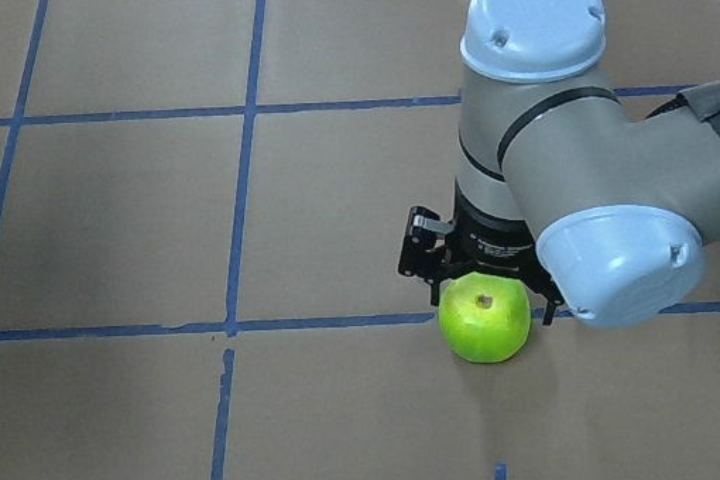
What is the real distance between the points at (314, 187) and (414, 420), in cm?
26.0
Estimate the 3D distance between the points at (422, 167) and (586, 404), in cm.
28.6
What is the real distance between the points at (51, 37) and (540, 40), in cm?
73.6
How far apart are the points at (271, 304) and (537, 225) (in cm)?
43.9
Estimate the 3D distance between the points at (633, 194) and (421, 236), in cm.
25.4
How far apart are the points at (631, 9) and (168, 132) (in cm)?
48.9
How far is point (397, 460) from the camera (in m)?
0.832
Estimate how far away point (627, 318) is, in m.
0.529
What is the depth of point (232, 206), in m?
0.947
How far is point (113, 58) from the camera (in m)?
1.034
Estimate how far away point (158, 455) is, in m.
0.850
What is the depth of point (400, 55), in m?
1.009
